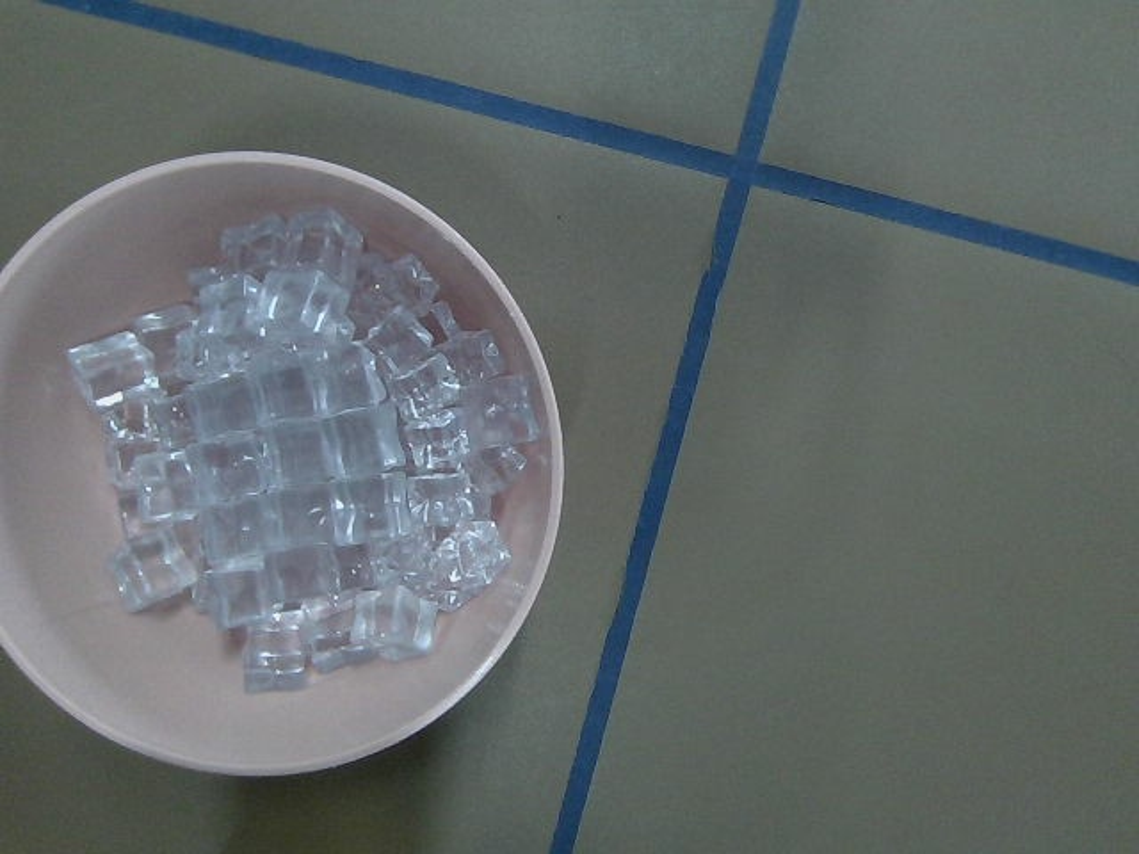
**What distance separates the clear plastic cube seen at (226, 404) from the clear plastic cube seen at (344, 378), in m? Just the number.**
0.044

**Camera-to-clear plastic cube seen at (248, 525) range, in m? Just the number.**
0.303

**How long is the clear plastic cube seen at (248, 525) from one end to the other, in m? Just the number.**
0.031

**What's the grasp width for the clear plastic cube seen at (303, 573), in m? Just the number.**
0.023

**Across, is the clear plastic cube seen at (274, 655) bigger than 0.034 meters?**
no

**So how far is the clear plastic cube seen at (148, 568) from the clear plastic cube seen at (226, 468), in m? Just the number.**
0.055

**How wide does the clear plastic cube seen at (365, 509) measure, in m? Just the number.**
0.026

